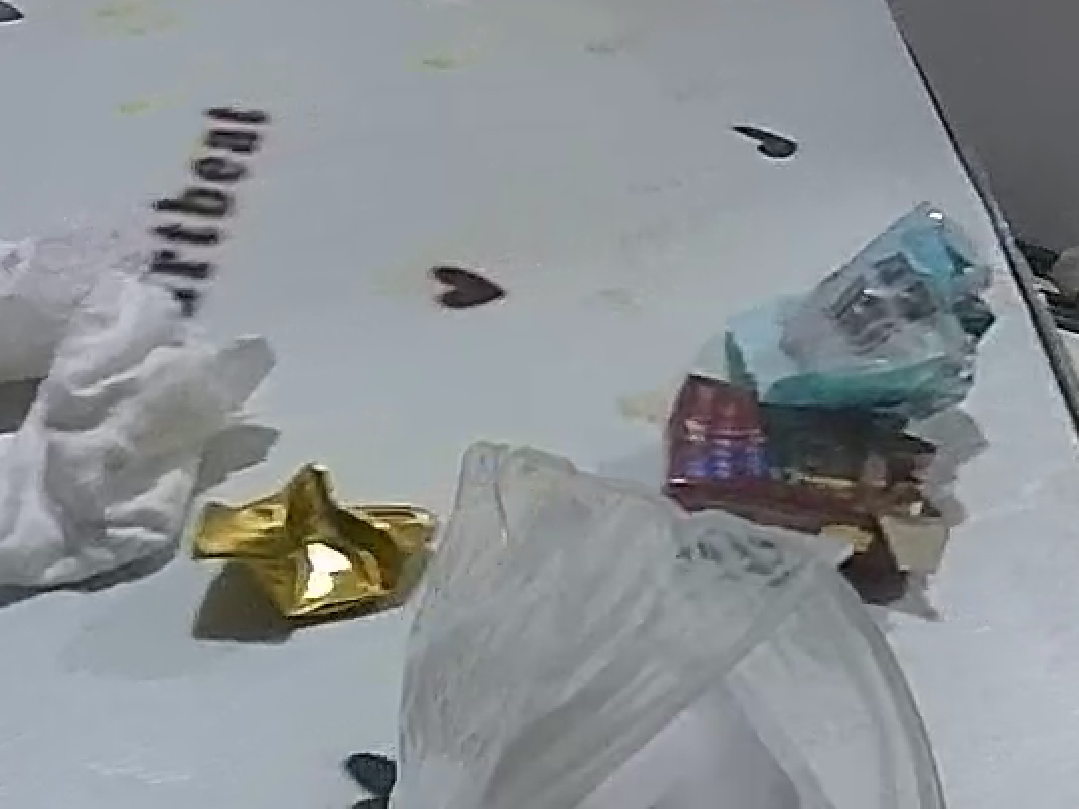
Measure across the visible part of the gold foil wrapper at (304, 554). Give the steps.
Real size ≈ 4.1 cm
Opposite edges: (277, 620), (333, 488)
Apparent size = √((333 - 277)² + (620 - 488)²) = 143 px
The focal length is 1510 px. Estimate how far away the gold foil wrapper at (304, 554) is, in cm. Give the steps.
Distance from the camera = focal length × real size / apparent size = 1510 × 4.1 / 143 = 43.3 cm
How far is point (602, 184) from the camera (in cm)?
61.5
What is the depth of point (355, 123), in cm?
61.6
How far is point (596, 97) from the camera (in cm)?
67.7
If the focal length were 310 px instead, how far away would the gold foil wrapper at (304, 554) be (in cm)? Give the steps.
Distance from the camera = focal length × real size / apparent size = 310 × 4.1 / 143 = 8.9 cm
